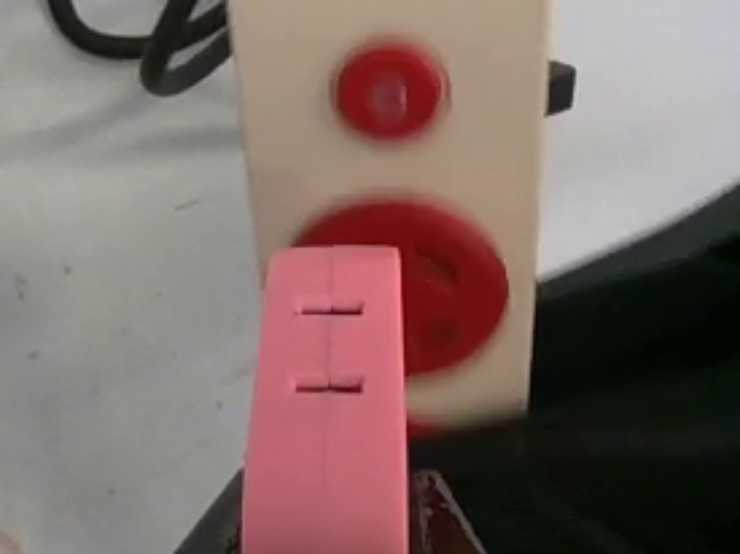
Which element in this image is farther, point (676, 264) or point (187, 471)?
point (187, 471)

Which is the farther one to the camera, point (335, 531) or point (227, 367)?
point (227, 367)

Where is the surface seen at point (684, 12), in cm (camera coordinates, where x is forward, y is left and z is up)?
(55.2, -16.6, 14.0)

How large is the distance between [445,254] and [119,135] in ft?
0.643

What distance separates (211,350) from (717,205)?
19.2 cm

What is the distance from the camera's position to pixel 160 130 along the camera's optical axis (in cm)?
33.7

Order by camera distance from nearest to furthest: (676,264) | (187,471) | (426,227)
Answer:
(426,227) → (676,264) → (187,471)

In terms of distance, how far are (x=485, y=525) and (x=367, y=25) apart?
84mm

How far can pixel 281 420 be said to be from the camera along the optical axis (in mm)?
112

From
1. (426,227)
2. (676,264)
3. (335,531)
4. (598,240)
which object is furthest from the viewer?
(598,240)

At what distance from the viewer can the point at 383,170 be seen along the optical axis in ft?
0.495

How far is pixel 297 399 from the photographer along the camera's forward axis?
0.114 meters

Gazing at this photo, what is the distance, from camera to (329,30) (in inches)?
5.51

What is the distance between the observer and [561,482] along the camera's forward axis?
16.7 cm

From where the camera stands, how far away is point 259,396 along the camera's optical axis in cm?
11.4

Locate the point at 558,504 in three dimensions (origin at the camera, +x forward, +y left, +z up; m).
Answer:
(0.169, -0.031, -0.037)

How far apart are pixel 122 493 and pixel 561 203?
9.53 inches

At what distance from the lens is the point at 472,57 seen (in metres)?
0.141

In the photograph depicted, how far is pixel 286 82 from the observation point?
0.473 ft

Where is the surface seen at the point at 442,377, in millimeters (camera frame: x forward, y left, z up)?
(174, -12, -17)

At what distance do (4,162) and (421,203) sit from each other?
0.188 metres

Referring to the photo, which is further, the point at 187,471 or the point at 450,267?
the point at 187,471
